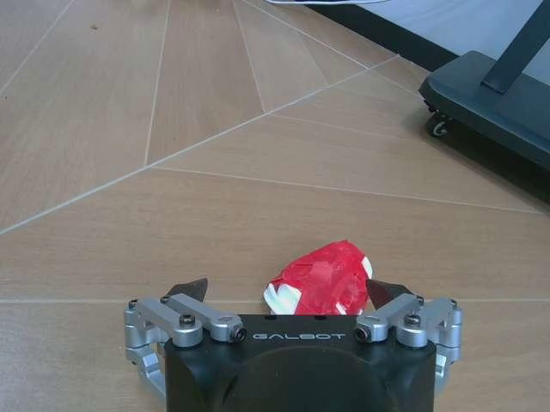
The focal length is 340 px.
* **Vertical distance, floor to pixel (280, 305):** 23 millimeters
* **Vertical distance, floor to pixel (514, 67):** 130 millimeters
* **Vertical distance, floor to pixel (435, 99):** 68 millimeters
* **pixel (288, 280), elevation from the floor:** 29 millimeters
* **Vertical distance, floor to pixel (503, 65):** 126 millimeters
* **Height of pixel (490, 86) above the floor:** 93 millimeters
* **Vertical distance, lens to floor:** 220 millimeters
